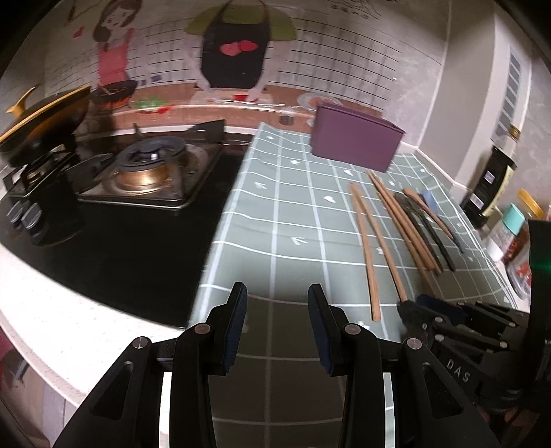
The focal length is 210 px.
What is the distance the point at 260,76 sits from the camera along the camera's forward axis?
1.331ft

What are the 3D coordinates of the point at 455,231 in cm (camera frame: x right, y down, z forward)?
(34.0, -0.3, 29.6)

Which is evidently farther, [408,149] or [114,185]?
[408,149]

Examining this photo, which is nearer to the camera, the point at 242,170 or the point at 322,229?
the point at 322,229

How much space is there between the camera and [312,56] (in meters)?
0.364

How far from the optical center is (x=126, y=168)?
0.231 m

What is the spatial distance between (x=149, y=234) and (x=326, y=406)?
21.7 centimetres

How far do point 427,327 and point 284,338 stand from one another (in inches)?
4.47

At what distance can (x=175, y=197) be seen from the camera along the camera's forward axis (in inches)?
8.74

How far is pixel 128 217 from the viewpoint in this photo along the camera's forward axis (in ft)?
0.659

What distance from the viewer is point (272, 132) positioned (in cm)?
44.4

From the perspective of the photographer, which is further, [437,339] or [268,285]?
[268,285]

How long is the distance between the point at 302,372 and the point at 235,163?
0.296m

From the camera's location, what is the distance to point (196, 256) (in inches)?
7.10

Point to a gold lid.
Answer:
[50, 107]

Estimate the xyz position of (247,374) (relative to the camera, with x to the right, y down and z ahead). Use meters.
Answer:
(-0.019, 0.092, 0.115)

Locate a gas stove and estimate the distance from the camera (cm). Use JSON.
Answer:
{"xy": [145, 169], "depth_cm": 23.3}

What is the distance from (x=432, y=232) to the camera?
26.7 cm

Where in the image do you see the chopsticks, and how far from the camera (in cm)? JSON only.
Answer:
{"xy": [364, 241], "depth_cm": 23.1}

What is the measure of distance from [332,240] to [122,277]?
0.707 ft
